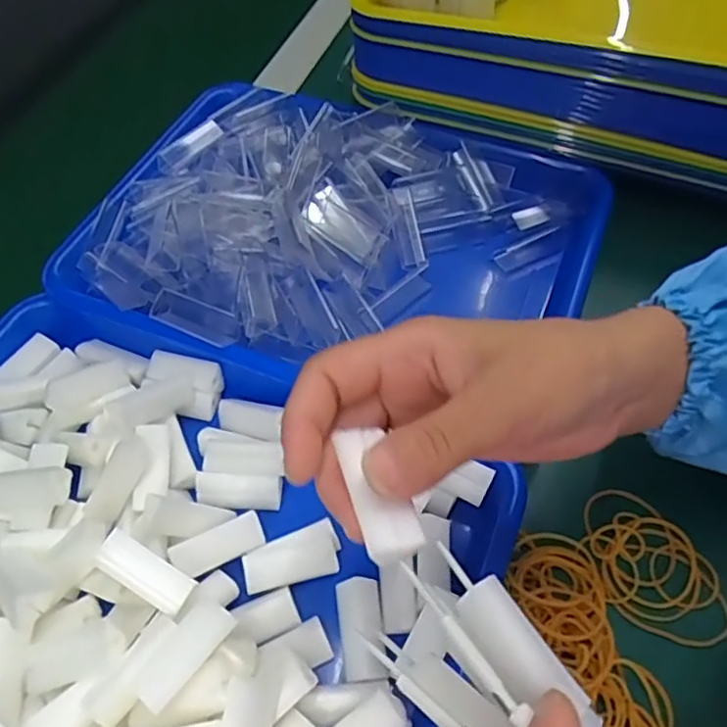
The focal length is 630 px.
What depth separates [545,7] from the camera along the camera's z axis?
49.4cm

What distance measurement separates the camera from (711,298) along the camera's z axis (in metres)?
0.261

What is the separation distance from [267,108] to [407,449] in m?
0.376

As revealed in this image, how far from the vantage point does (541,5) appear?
1.619ft

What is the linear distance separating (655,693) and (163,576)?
0.771ft

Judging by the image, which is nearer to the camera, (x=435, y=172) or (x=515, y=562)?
(x=515, y=562)

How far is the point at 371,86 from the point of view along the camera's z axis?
48.0 cm

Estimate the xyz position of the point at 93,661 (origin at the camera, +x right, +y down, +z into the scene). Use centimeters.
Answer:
(-11.4, 12.6, 26.6)

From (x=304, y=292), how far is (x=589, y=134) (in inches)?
9.03

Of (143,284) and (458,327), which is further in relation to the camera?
(143,284)

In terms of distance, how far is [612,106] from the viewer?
0.419 m

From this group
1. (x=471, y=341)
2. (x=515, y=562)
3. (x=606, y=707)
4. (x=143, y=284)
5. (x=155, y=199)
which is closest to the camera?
(x=471, y=341)

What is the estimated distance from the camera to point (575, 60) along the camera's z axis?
0.402 meters

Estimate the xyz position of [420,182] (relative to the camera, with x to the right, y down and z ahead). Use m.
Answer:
(0.041, -0.128, 0.448)

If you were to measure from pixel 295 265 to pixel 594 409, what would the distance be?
22.8 cm

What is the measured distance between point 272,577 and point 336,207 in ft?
0.799

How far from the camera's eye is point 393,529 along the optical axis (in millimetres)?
199

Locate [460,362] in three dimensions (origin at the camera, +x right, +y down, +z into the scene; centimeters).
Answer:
(3.5, -0.1, 22.8)

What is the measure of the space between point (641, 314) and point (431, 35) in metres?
0.275

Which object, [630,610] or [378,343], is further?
[630,610]

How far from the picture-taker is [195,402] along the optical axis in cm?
37.0

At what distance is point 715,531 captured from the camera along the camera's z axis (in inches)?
14.54

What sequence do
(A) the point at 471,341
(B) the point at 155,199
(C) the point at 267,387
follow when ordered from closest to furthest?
1. (A) the point at 471,341
2. (C) the point at 267,387
3. (B) the point at 155,199
